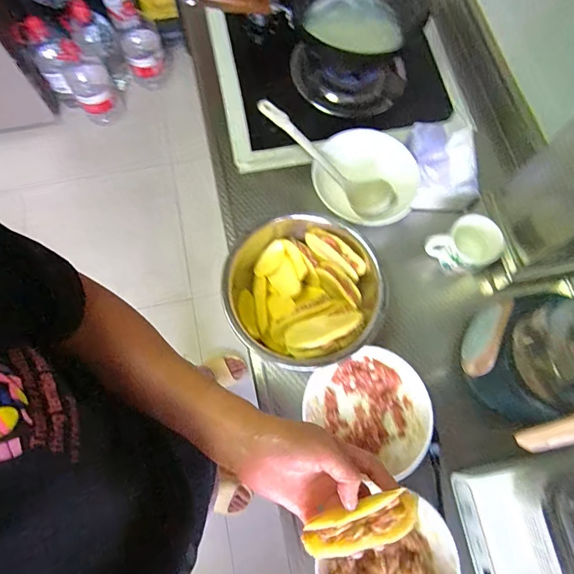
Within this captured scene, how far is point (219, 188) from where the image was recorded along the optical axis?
0.715 m

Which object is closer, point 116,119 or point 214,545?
point 214,545

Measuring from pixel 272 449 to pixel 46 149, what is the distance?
76.09 inches

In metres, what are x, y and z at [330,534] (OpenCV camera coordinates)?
(0.036, 0.209, 0.329)

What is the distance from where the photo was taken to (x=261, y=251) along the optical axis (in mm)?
627

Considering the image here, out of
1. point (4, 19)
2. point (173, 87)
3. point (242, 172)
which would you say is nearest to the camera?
point (242, 172)

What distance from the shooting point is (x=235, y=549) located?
1287 millimetres

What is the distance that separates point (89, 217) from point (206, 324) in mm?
756

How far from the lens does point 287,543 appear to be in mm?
562

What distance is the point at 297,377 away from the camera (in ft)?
1.970

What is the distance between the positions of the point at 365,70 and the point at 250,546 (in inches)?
54.93

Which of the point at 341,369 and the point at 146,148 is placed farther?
the point at 146,148

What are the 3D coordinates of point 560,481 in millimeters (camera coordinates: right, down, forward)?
(331, 234, 470)

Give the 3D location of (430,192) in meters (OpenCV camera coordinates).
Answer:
(0.242, -0.159, 0.657)

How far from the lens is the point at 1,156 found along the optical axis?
170.6 cm

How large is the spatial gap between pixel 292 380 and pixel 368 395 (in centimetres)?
11.6

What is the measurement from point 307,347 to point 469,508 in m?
0.308

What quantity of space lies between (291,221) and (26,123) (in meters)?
1.643

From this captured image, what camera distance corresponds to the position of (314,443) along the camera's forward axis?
0.332m

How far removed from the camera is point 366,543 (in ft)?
1.066

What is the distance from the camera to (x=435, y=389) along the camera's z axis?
62.8cm

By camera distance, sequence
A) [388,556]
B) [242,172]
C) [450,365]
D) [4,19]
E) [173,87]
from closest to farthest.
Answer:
[388,556]
[450,365]
[242,172]
[4,19]
[173,87]

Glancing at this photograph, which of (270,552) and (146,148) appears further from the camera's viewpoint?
(146,148)
